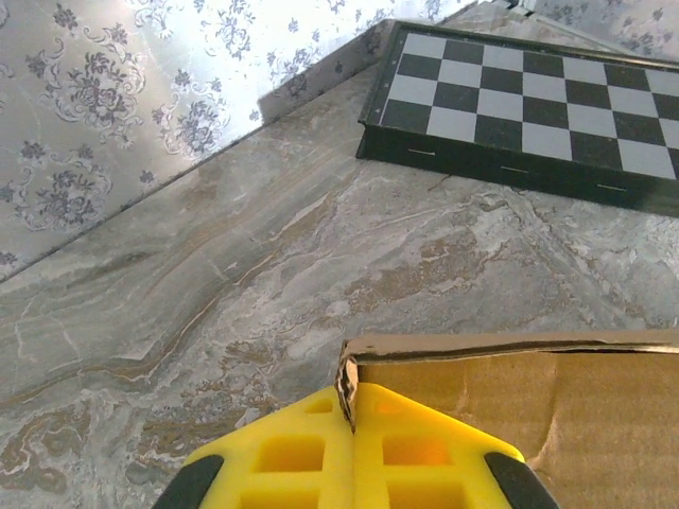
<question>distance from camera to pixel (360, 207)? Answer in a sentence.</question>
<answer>That's 354 mm.</answer>
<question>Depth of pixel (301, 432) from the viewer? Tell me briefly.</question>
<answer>71 mm from the camera.</answer>
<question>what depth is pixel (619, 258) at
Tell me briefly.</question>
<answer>Somewhere near 329 mm.</answer>
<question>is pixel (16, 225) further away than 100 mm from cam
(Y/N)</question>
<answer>Y.</answer>
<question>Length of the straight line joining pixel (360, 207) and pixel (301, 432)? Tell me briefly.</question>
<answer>About 293 mm, straight-line.</answer>
